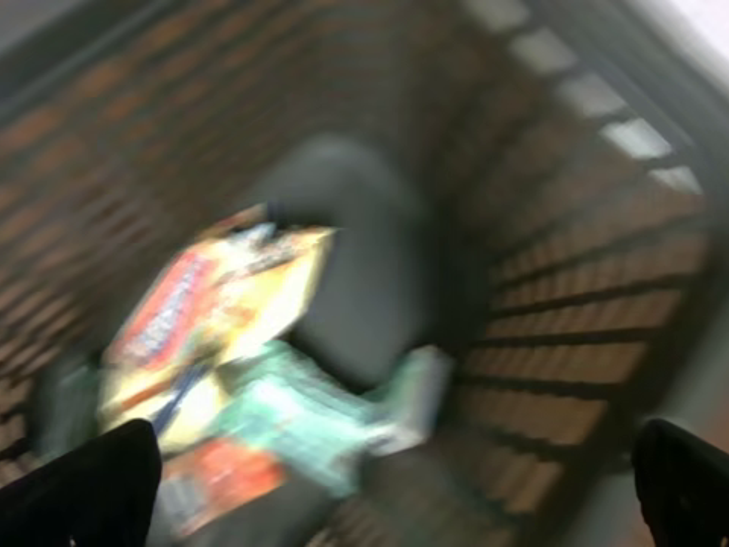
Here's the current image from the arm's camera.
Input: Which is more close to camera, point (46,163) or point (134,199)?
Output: Point (46,163)
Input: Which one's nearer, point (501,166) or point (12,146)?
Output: Point (12,146)
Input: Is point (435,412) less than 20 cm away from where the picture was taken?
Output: No
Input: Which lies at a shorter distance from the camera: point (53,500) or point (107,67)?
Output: Point (53,500)
